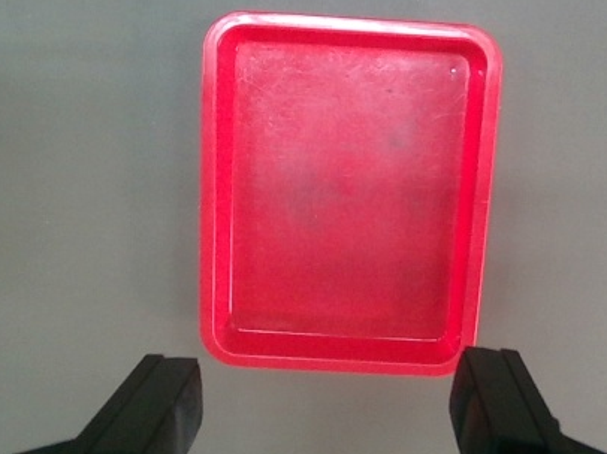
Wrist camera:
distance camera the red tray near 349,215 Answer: 22.2 in
